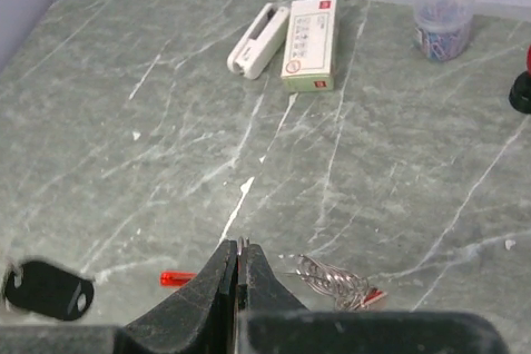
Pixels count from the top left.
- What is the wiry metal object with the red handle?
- Looks like a wire whisk.
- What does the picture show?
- A dark gripper reaches over a grey marbled surface holding a wiry metal tool with red parts, a black object, a small box, a white device and a clear tub.
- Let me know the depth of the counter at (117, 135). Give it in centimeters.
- ~57.7 cm.
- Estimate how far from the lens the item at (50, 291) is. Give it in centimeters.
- ~18.3 cm.
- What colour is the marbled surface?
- The marbled surface is grey with white veins.
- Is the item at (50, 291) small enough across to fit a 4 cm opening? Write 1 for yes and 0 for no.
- 1
